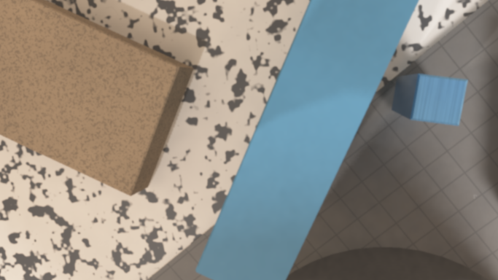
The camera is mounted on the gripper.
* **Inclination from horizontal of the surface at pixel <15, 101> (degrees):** 0
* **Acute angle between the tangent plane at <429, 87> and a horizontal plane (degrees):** 0
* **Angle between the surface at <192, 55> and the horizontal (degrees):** 0
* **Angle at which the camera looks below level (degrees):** 77
